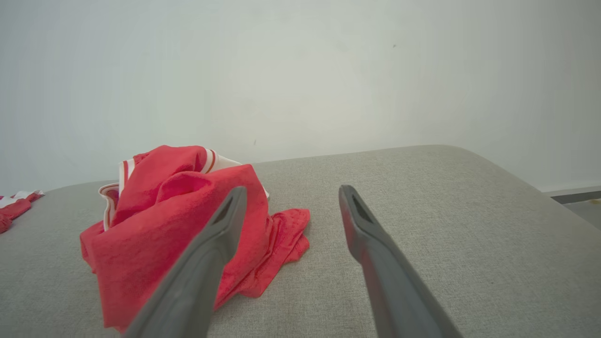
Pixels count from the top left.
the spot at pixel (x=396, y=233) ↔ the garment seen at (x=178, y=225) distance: 228 millimeters
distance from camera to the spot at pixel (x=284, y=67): 566 millimeters
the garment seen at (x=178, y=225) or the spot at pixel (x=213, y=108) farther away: The spot at pixel (x=213, y=108)
